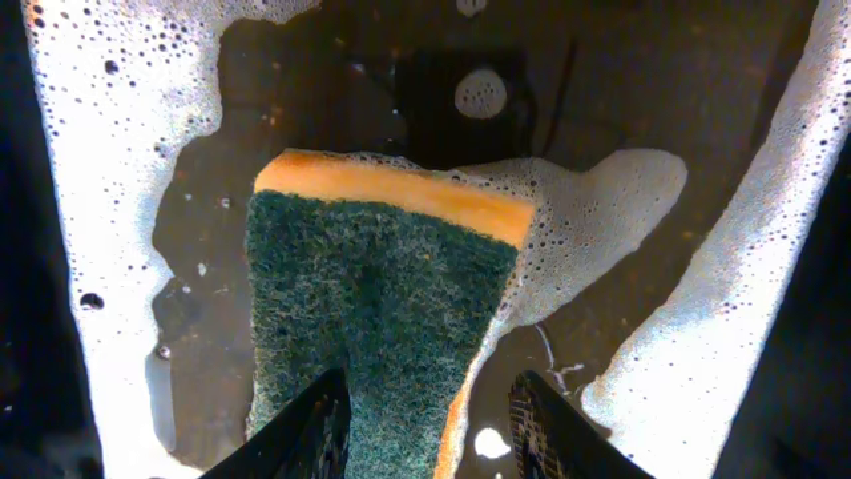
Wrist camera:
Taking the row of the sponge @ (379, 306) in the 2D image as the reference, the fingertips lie below it.
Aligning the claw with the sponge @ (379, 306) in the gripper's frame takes 9mm to the left and 20mm up.
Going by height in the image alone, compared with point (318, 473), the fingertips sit higher.
